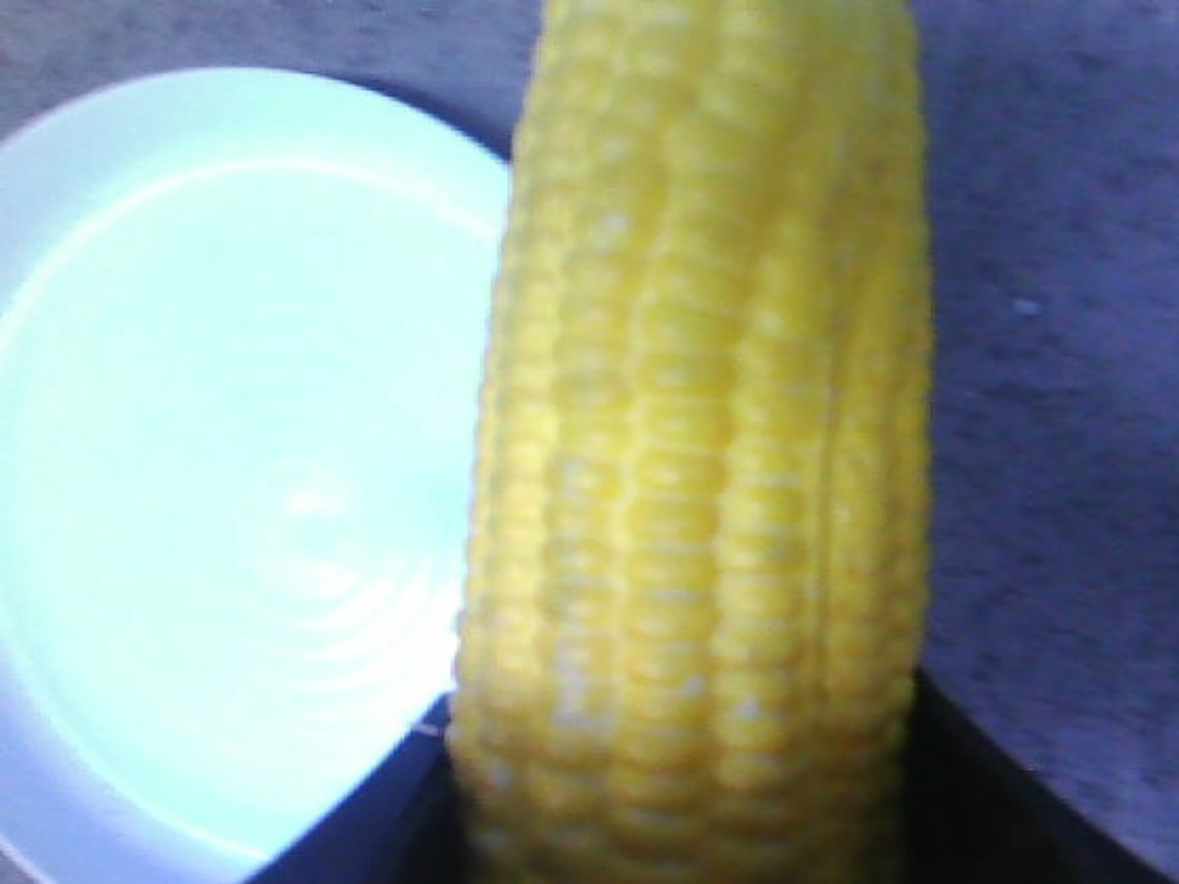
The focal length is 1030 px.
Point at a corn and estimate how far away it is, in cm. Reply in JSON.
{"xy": [689, 632], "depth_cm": 8.7}
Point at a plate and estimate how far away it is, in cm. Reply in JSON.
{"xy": [249, 253], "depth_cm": 22.8}
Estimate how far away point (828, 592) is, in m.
0.091
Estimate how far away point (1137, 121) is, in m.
0.208
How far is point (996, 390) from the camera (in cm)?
21.3
